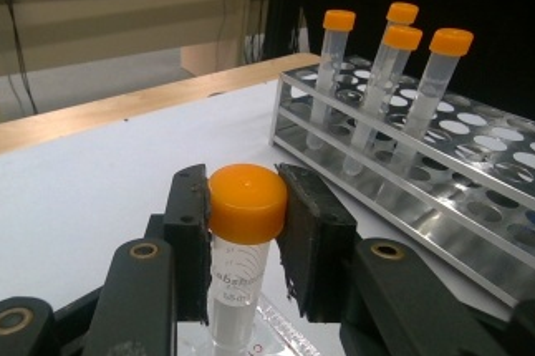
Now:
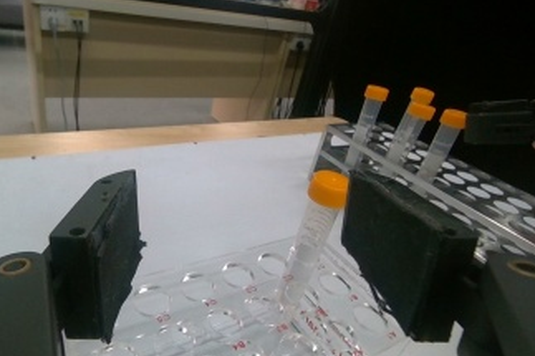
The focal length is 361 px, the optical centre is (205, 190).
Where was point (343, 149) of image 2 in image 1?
[308, 102]
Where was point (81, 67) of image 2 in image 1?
[20, 36]
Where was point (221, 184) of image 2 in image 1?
[155, 174]
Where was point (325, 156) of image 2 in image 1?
[285, 114]
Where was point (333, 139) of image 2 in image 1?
[293, 91]
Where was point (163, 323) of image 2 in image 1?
out of view
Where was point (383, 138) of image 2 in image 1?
[356, 79]
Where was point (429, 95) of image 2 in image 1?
[412, 11]
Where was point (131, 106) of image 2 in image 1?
[94, 71]
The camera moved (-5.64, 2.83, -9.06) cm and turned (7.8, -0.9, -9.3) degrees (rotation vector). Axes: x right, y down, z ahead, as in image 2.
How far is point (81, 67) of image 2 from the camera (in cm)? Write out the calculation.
Same point in image 1: (20, 36)
Lens distortion: small
Without the rotation = (20, 36) rotated by (-7.8, 0.9, 9.3) degrees = (58, 67)
Parallax in x = 58 − 81 = -23 px
Pixels from centre = 58 − 205 = -147 px
Depth = (focal length × move right − pixels from centre × move ahead) ÷ parallax = (361 × (-5.64) − (-147) × (-9.06)) ÷ (-23) = (-2036.04 − 1331.82) ÷ (-23) = -3367.86 ÷ (-23) = 146.4 cm
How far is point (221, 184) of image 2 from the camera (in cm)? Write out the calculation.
Same point in image 1: (155, 174)
Lens distortion: small
Without the rotation = (155, 174) rotated by (-7.8, 0.9, 9.3) degrees = (160, 216)
Parallax in x = 160 − 221 = -61 px
Pixels from centre = 160 − 205 = -45 px
Depth = (focal length × move right − pixels from centre × move ahead) ÷ parallax = (361 × (-5.64) − (-45) × (-9.06)) ÷ (-61) = (-2036.04 − 407.7) ÷ (-61) = -2443.74 ÷ (-61) = 40.1 cm
